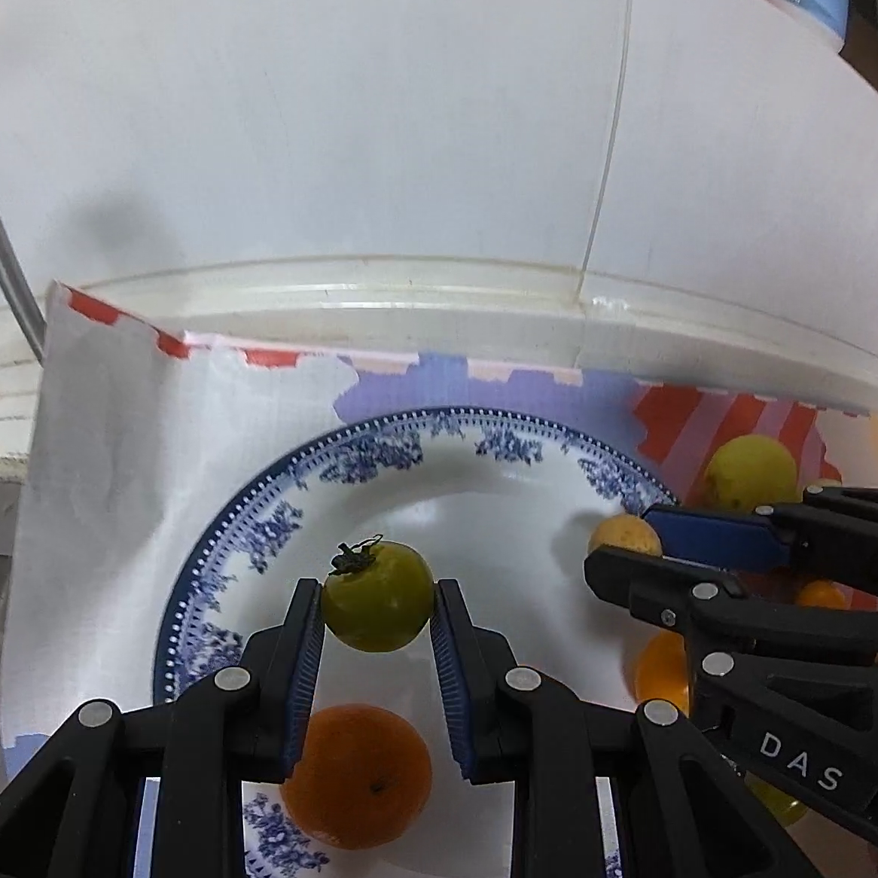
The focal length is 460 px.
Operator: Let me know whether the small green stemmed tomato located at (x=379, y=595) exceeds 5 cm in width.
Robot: No
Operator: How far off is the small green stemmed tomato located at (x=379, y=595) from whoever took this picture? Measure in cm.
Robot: 10.4 cm
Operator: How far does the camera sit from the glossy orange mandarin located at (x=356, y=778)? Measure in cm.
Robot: 9.4 cm
